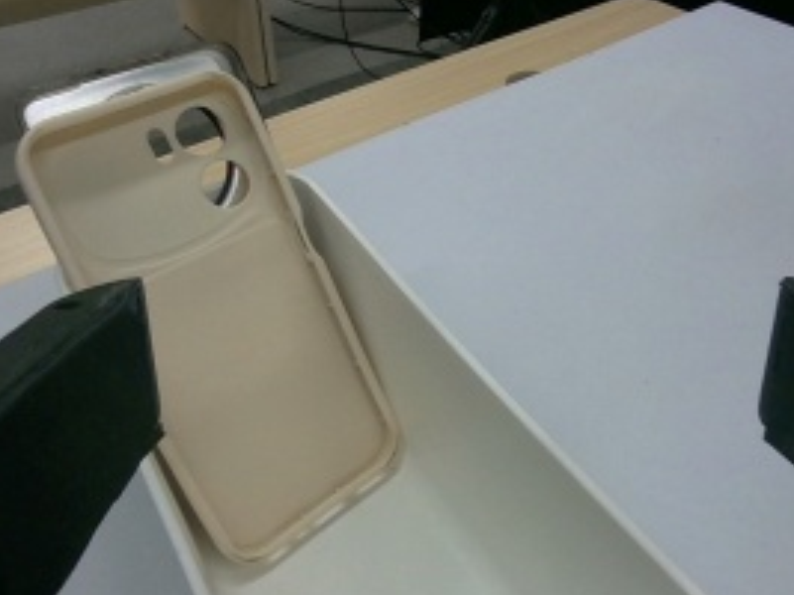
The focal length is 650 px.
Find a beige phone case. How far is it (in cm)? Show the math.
Pixel: (165, 203)
Edges: (116, 98), (315, 527)
Apparent size = sqrt((315 - 116)^2 + (527 - 98)^2) = 473 px
Actual size ≈ 17.2 cm
Distance from the camera = focal length * actual size / apparent size = 650 * 17.2 / 473 = 23.6 cm
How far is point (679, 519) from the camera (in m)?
0.257
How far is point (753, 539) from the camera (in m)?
0.250
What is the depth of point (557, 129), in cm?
47.0
